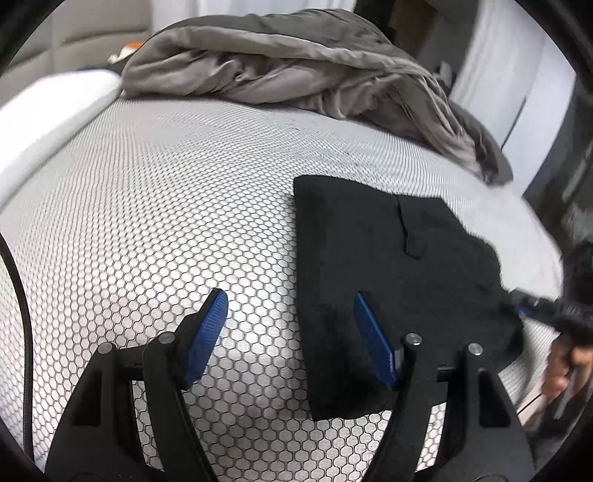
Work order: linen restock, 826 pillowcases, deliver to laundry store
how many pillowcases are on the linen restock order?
826 pillowcases
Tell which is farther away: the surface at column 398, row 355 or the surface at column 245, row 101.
surface at column 245, row 101
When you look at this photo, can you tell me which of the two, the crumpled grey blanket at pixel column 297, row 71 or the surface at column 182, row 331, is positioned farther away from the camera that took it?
crumpled grey blanket at pixel column 297, row 71
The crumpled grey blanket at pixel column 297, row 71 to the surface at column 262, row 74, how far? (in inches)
3.9
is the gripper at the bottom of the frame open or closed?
open
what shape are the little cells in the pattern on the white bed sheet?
They're hexagons, like a honeycomb.
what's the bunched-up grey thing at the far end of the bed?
It looks like a crumpled blanket or duvet.
